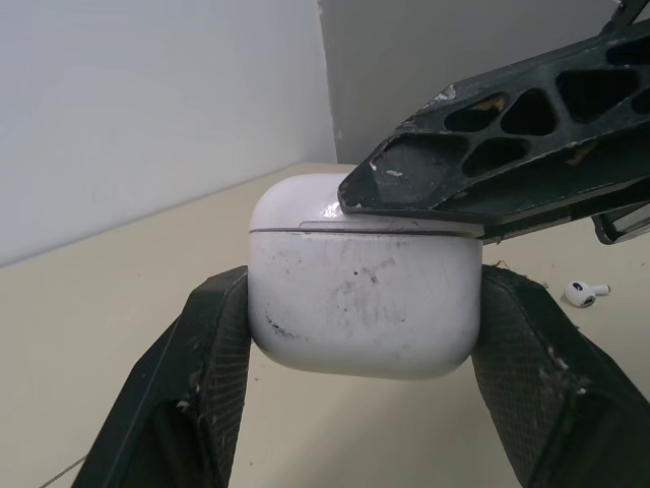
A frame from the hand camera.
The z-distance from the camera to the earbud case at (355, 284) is 7.8 cm.
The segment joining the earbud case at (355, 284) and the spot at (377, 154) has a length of 2.5 cm.
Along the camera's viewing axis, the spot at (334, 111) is 85.4 cm out.
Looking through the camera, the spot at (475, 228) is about 7.5 cm away.
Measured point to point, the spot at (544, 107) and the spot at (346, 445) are 16.8 cm apart.
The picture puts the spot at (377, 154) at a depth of 7.7 cm.
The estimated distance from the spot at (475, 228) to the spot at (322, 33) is 84.1 cm.
